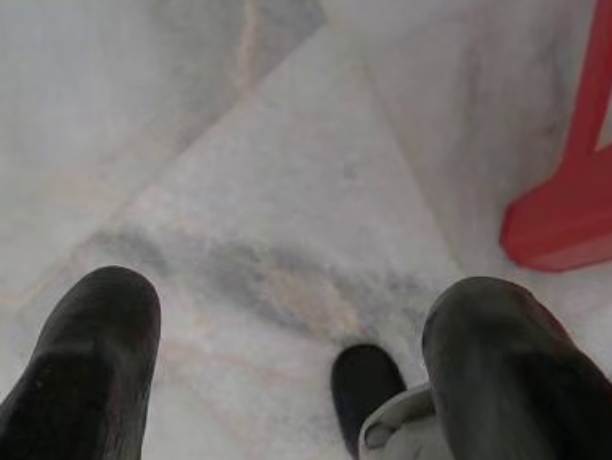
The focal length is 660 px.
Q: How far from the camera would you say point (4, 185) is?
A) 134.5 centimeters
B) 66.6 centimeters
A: B
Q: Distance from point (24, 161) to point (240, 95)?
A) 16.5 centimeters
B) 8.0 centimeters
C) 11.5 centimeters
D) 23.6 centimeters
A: D
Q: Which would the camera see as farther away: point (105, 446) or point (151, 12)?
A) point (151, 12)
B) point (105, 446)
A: A
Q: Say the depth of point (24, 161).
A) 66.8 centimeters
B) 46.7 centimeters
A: A
